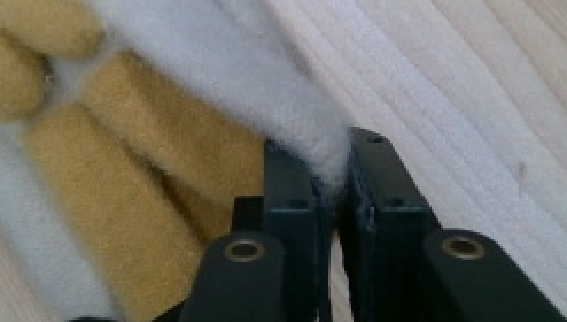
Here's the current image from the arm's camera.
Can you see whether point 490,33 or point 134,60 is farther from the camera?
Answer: Point 490,33
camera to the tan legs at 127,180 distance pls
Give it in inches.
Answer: About 3.8 inches
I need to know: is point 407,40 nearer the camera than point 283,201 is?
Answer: No
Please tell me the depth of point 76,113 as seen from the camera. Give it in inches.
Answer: About 3.8 inches
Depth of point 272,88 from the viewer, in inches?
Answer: About 3.7 inches
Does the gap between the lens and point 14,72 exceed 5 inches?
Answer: No
